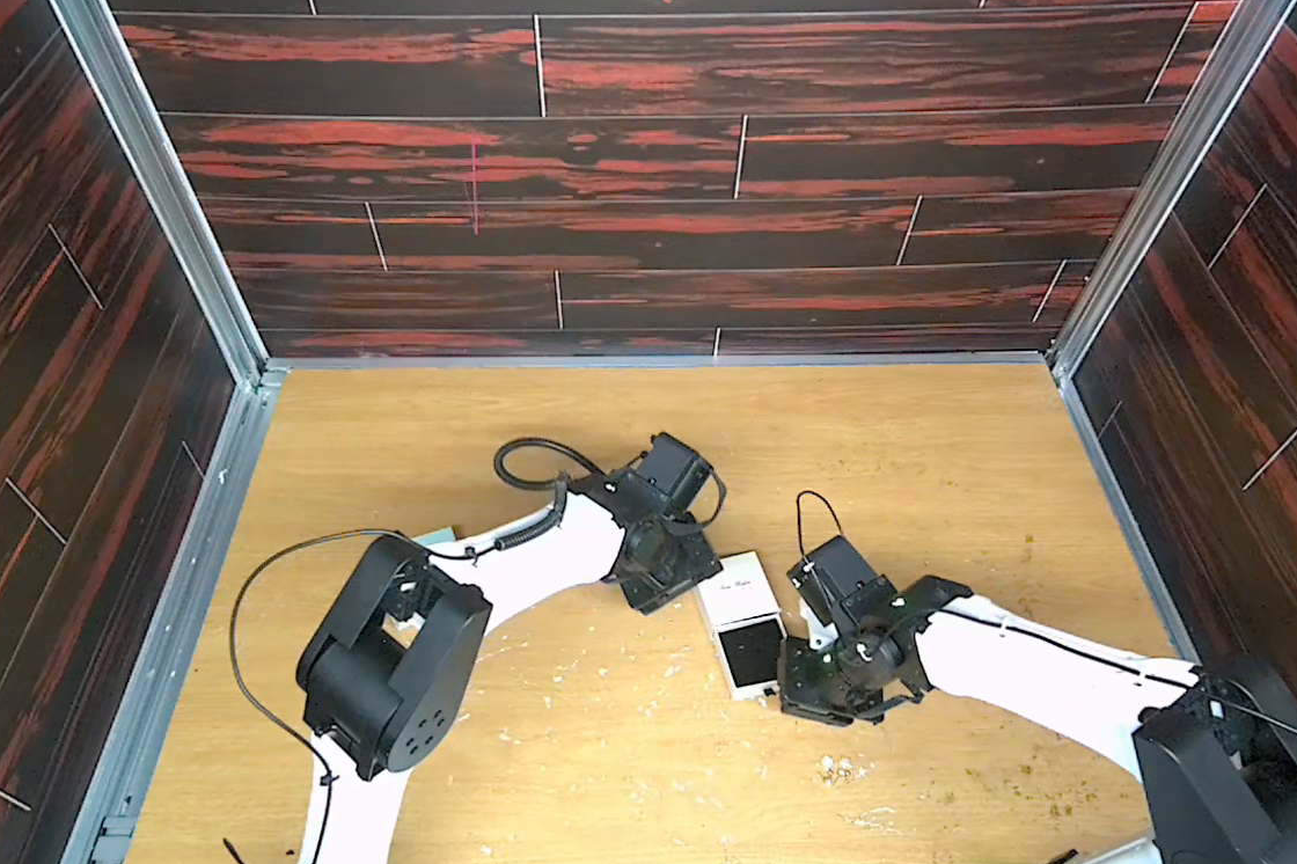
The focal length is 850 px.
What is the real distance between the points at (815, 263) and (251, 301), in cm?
76.9
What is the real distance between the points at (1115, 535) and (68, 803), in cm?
120.7
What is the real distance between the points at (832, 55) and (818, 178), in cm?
15.6
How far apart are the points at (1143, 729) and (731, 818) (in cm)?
47.0
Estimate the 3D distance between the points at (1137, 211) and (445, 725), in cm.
100.3
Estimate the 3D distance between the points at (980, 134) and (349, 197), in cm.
74.3
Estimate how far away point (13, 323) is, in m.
0.781
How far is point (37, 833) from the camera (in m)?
0.819
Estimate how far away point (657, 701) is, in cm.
91.3
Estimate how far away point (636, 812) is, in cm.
84.5
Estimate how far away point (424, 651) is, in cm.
51.8
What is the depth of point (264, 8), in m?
0.862
